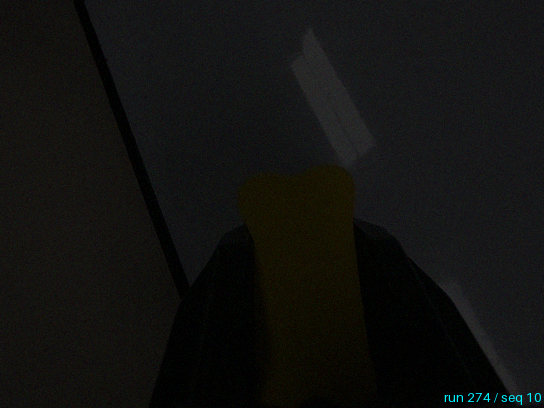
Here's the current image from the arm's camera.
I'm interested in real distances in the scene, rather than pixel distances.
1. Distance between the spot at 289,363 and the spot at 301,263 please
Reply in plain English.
Somewhere around 0.022 meters.
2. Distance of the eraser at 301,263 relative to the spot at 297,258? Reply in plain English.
roughly 0.002 meters
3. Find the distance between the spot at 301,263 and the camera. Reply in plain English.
Its depth is about 0.079 meters.
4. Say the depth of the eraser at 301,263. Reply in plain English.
The depth is 0.079 meters.
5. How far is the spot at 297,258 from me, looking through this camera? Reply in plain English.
The spot at 297,258 sits about 0.080 meters away.
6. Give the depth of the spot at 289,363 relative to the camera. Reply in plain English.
Maybe 0.072 meters.
